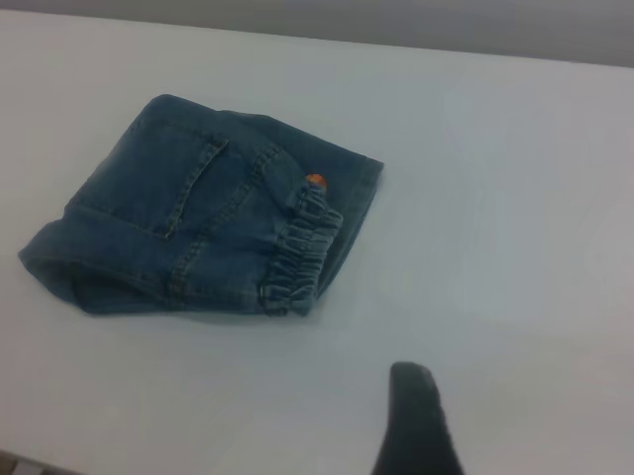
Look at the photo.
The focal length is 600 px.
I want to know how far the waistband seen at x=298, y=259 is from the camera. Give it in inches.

20.2 inches

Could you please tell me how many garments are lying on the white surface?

Just one

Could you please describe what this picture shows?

A folded piece of dark blue denim clothing lies on a plain white surface, with a dark gripper tip visible at the bottom edge.

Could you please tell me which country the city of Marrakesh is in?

Marrakesh is in Morocco.

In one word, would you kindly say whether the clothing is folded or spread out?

Folded

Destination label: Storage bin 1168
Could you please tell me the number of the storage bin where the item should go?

Bin 1168

